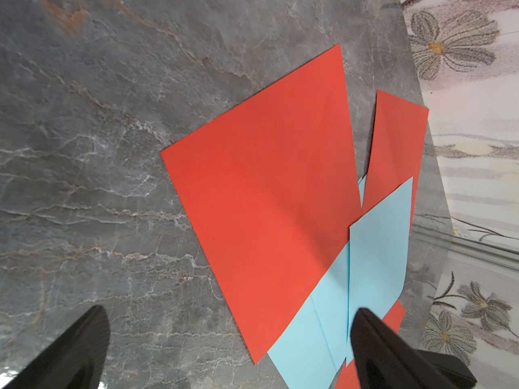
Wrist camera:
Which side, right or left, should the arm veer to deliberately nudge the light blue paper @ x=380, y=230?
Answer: Right
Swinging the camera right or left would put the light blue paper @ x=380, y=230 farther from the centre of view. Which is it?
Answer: Left
